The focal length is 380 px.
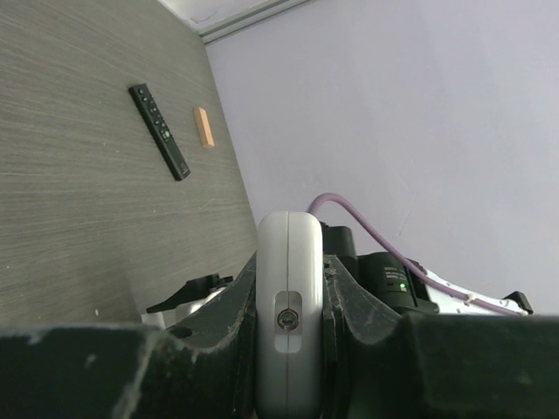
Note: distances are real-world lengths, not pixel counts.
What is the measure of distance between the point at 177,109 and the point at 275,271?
0.644 metres

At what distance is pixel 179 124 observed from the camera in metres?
0.670

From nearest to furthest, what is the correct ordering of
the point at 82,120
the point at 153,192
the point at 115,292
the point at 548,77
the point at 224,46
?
1. the point at 115,292
2. the point at 82,120
3. the point at 153,192
4. the point at 548,77
5. the point at 224,46

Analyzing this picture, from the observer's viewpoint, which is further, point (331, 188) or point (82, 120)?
point (331, 188)

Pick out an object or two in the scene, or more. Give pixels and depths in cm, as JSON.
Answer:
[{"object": "remote", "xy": [287, 289], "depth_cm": 9.1}]

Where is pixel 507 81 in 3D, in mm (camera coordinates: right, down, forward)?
(483, -271, 762)

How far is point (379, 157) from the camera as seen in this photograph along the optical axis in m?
0.839

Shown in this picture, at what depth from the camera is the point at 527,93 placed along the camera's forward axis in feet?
2.470

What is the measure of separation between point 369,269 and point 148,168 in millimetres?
343

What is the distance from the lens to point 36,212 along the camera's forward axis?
0.356 m

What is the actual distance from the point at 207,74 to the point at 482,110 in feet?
2.009

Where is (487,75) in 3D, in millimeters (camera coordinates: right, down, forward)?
(445, -286, 773)

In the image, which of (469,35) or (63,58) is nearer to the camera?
(63,58)

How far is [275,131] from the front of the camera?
0.902 meters

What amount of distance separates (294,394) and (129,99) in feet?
1.804

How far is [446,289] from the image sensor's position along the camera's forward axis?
15.58 inches

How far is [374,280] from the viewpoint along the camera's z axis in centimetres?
36.5

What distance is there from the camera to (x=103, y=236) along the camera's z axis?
42.6 cm
